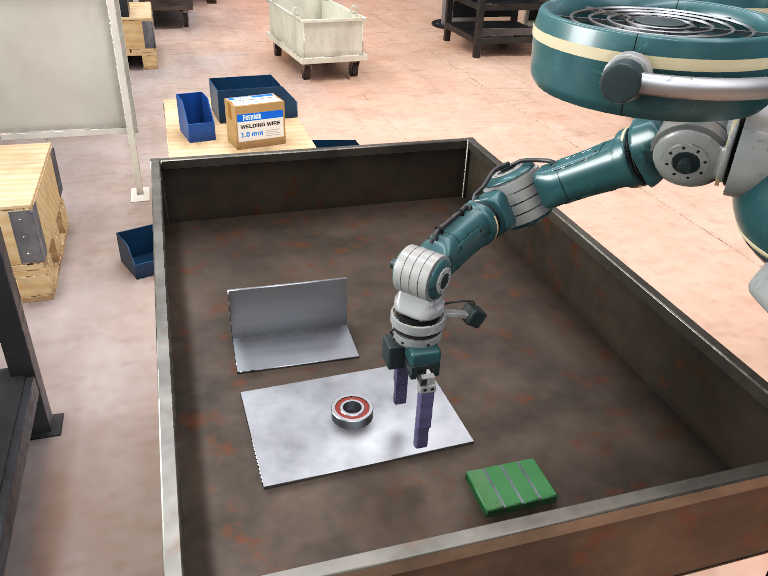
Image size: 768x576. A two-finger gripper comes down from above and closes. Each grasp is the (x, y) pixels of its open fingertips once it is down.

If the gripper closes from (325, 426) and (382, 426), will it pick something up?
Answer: No

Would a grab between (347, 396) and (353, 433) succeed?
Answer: Yes

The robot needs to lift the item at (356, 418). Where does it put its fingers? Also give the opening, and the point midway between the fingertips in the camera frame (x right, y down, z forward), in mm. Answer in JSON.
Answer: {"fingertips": [[324, 414], [379, 414]], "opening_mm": 81, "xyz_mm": [-46, 185, 1019]}

